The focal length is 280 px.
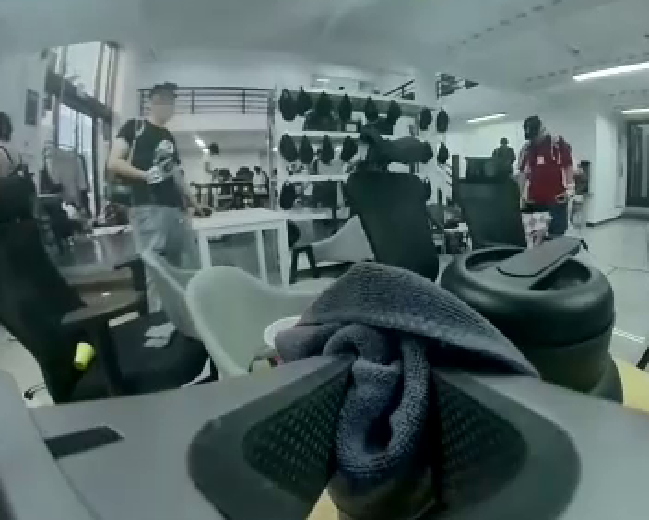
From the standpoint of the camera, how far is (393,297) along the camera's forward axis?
0.329 ft

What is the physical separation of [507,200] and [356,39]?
2914 mm

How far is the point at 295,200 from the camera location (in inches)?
105.52

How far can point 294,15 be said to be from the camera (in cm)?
252.5

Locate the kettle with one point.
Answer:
(550,305)

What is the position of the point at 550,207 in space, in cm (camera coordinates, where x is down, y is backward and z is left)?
(-44.2, -203.8, -209.2)

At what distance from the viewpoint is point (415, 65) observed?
122.87 inches

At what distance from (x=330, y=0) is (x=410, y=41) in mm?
1349

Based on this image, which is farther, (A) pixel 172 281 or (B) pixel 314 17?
(B) pixel 314 17

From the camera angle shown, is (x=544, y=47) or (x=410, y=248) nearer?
(x=410, y=248)

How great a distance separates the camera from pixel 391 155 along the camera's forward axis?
1.01m

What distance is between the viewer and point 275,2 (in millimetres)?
2267

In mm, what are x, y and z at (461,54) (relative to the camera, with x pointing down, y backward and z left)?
(-2835, -2890, -1784)

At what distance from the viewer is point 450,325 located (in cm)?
8.9

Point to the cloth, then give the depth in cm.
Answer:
(388,382), 9.7 cm

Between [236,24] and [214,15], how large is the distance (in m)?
0.31

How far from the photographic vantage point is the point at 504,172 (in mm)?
1484

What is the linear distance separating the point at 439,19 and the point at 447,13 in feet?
0.45

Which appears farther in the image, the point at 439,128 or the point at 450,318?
the point at 439,128
